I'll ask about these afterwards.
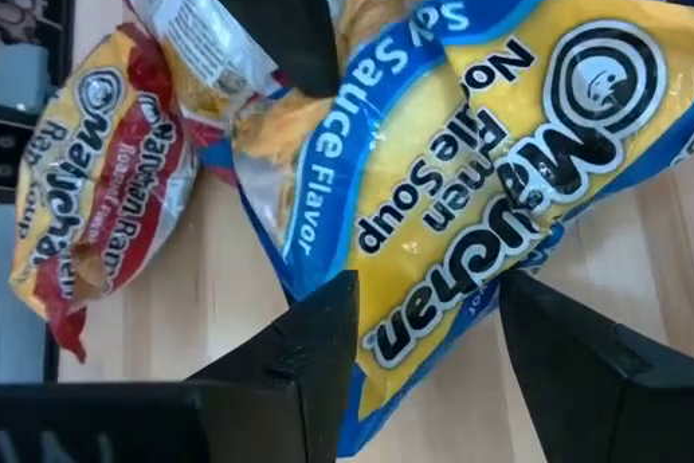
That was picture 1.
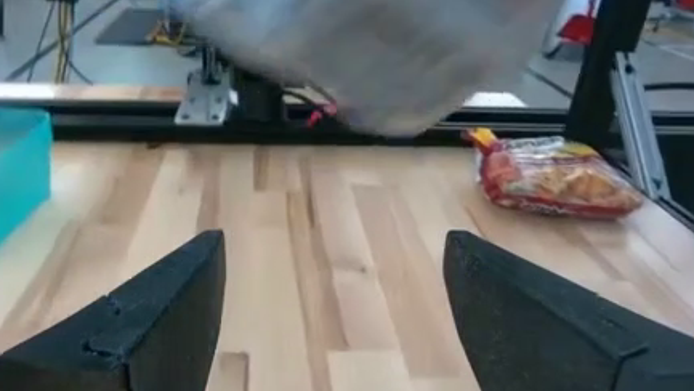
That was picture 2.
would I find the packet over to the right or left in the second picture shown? Right.
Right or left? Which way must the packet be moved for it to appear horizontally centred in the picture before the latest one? Right.
